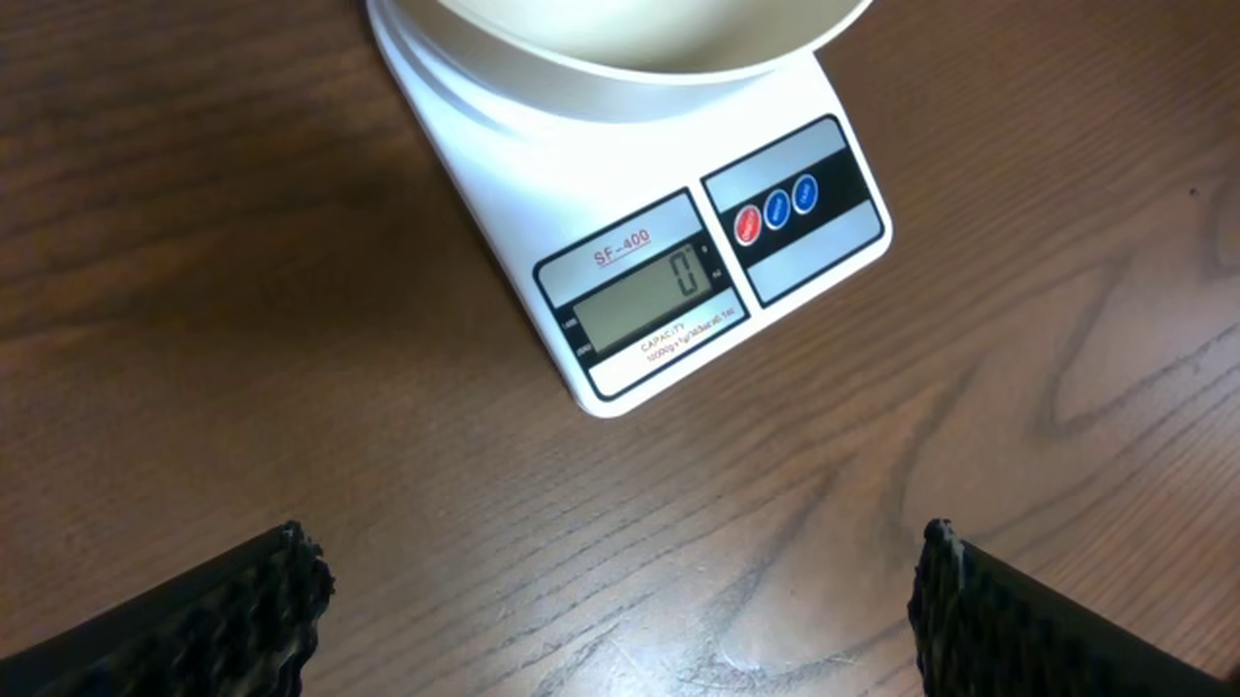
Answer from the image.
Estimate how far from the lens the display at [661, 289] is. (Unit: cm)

23.2 centimetres

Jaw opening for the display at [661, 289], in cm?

1.9 centimetres

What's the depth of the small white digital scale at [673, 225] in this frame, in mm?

233 millimetres

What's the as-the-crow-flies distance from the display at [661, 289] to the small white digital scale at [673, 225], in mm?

24 millimetres

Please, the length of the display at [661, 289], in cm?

5.0 centimetres

